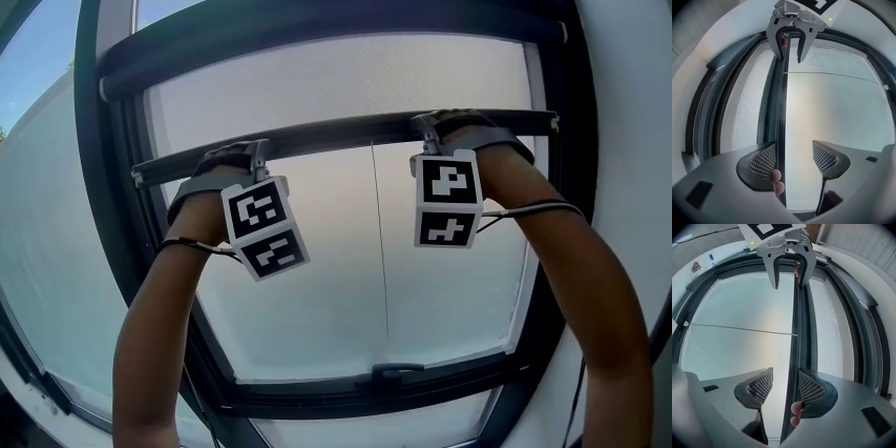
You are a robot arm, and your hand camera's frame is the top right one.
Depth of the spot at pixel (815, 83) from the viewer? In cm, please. 19.7 cm
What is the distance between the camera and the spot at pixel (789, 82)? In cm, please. 21.8 cm
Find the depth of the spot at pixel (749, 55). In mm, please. 217 mm
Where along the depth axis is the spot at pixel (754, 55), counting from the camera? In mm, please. 259 mm
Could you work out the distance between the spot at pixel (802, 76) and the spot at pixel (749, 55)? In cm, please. 24.4 cm
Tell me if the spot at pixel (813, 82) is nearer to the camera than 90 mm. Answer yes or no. no
